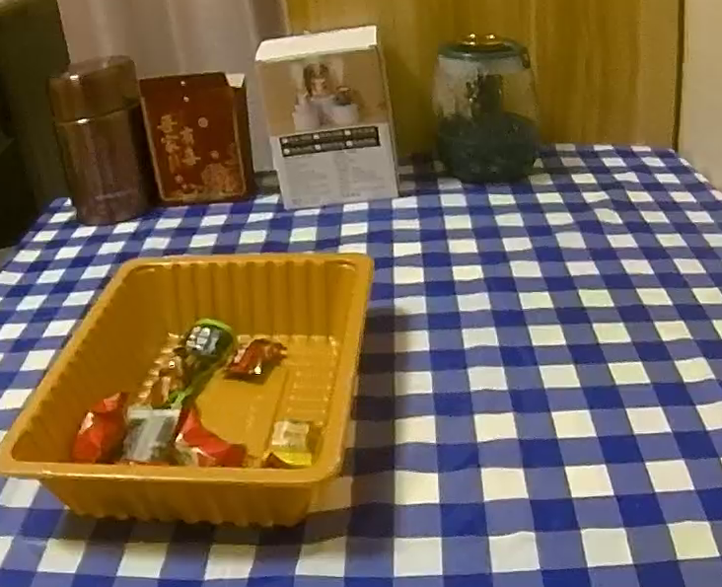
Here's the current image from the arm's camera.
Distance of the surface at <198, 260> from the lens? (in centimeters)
About 62.0 cm
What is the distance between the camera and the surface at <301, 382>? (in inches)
About 22.2 in
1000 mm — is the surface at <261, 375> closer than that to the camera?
Yes
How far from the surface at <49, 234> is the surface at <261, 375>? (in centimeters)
About 45.2 cm
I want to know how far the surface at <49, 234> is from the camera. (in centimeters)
About 86.8 cm
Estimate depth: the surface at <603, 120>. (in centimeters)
About 95.1 cm
